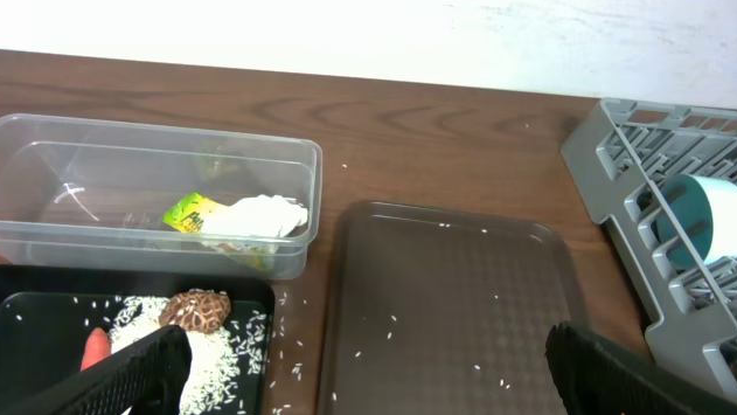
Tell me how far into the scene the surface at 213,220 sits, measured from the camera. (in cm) That's 42.2 centimetres.
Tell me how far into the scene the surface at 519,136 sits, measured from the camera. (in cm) That's 63.2 centimetres.
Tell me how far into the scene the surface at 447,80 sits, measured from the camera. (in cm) That's 67.8 centimetres.
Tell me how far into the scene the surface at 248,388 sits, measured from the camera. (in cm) That's 34.9 centimetres.
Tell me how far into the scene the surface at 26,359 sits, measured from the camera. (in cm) That's 33.5 centimetres.
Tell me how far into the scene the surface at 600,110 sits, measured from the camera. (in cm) That's 54.7 centimetres.
